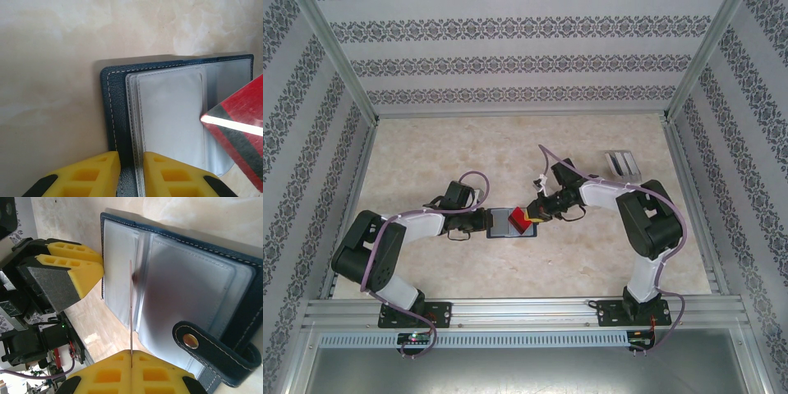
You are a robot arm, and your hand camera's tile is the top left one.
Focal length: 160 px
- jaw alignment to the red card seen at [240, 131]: 75 mm right; 5 mm up
